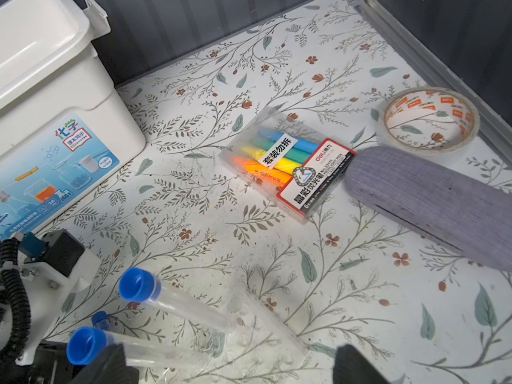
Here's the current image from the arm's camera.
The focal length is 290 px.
1. Please estimate how far the tape roll at 428,120 lies ahead of the gripper tips along its pointing axis.
A) 1018 millimetres
B) 518 millimetres
C) 264 millimetres
C) 264 millimetres
2. What vertical jog, in the gripper's own frame, puts the fingertips in line with the tape roll at 428,120? Roughly is fine.
13 millimetres up
3. Looking at the fingertips, which is closer: the blue cap at 141,286 or the white bin at 4,117?
A) the blue cap
B) the white bin
A) the blue cap
4. With respect to the gripper, is the purple case at 439,202 located on the left or on the right?
A) right
B) left
A) right
